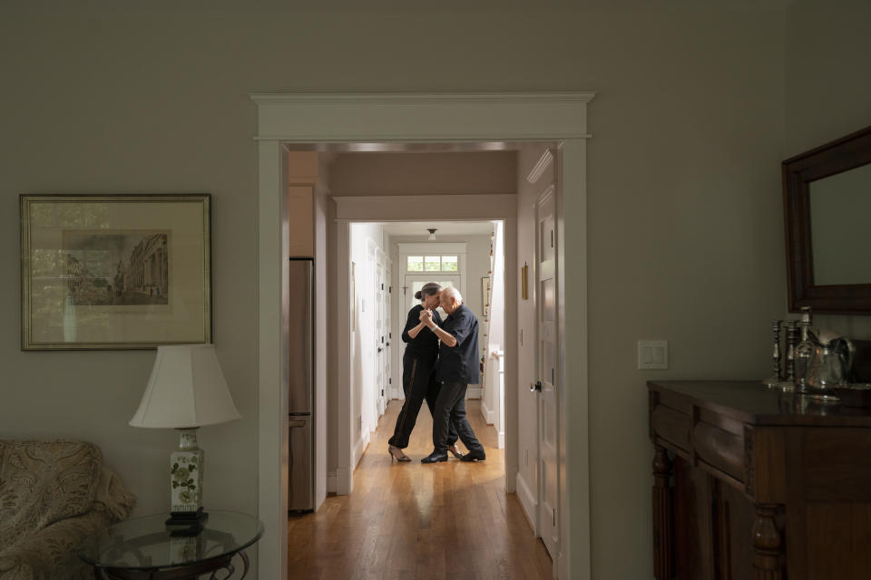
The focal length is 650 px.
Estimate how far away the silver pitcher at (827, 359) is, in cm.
193.4
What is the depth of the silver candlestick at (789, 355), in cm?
214.1
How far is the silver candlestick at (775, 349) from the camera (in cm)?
223.4
